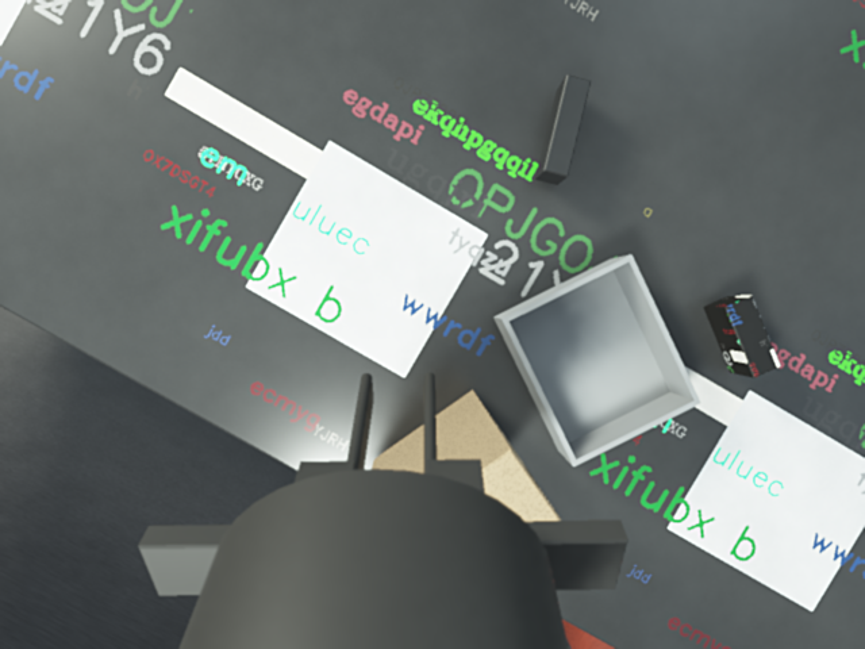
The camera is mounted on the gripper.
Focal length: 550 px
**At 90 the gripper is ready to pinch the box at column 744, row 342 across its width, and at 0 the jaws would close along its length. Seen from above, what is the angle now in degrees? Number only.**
67

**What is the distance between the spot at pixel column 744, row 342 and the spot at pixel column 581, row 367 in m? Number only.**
0.106

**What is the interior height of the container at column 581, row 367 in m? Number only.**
0.034

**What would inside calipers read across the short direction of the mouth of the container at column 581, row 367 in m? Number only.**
0.087

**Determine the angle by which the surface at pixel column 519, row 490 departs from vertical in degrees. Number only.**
90

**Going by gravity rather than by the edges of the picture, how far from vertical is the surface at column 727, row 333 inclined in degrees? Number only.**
1

